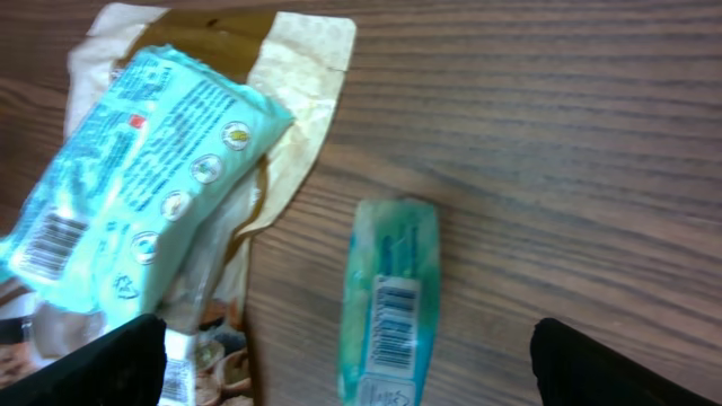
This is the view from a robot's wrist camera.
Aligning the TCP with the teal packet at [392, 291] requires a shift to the right.
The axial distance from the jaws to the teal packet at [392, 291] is 2.8 cm.
